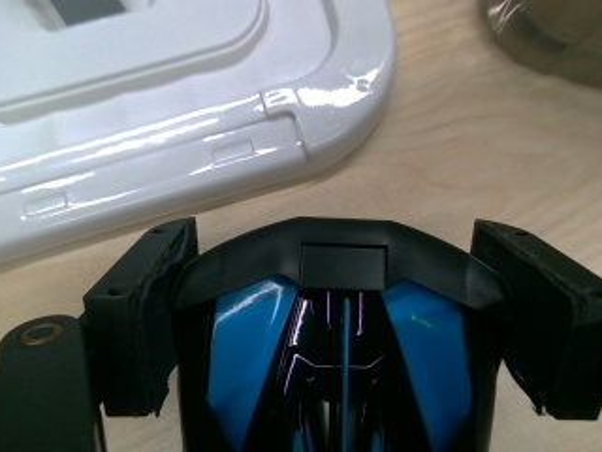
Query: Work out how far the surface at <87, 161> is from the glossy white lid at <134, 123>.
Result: 17 millimeters
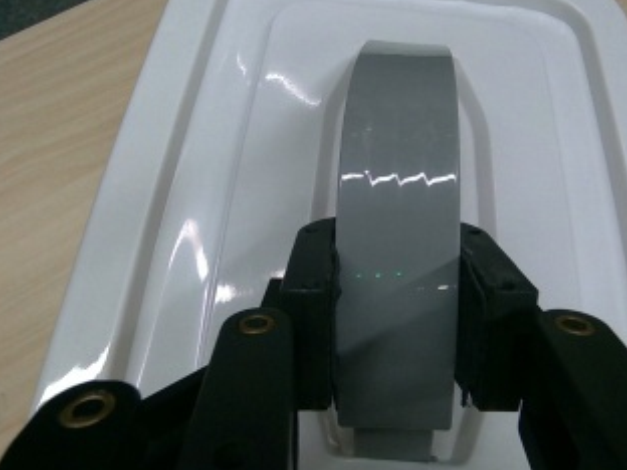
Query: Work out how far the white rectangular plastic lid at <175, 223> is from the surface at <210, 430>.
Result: 71 millimeters
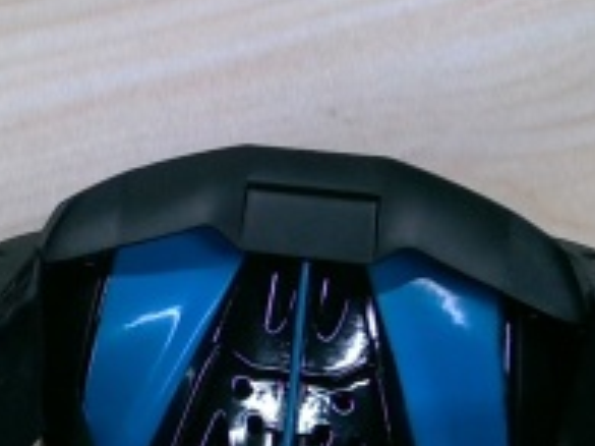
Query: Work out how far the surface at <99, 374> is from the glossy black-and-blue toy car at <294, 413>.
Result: 23 millimeters
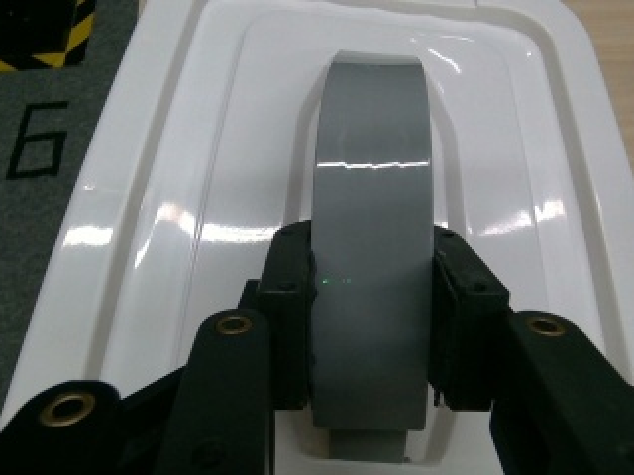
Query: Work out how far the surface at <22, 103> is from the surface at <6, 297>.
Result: 487 millimeters
